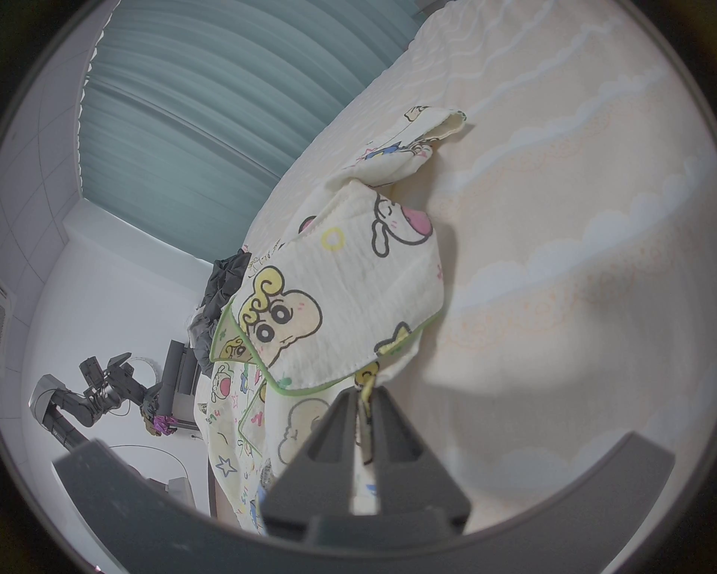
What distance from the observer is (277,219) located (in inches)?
19.84

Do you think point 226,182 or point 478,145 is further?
point 226,182

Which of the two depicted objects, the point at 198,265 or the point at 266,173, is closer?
the point at 266,173

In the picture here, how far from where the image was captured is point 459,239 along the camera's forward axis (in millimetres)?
95

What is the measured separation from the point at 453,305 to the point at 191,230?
8.840ft

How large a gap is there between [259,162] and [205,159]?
20.16 inches

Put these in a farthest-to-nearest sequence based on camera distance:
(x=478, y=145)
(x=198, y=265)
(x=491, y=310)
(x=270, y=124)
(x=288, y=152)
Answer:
(x=198, y=265)
(x=288, y=152)
(x=270, y=124)
(x=478, y=145)
(x=491, y=310)

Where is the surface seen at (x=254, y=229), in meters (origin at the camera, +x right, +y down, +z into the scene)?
(-0.579, -0.320, 0.972)

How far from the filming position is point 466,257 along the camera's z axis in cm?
8.9

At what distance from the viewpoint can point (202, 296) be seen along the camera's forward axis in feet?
6.771

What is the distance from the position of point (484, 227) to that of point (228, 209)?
2223mm

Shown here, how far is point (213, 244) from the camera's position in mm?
2010

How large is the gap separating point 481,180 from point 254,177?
6.025 ft

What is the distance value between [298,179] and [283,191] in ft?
0.495

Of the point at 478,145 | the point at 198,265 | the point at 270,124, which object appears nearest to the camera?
the point at 478,145

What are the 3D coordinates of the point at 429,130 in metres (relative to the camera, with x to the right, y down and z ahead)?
(0.052, -0.113, 0.112)

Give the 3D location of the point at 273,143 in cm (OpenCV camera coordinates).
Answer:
(-63.9, -108.4, 118.6)

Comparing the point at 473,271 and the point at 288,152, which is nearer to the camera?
the point at 473,271

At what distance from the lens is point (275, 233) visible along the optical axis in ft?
1.493

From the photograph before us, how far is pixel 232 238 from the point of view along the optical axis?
1.993 meters

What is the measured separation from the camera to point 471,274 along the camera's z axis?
3.29 inches

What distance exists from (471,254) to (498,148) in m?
0.082

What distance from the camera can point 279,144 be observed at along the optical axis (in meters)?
1.199
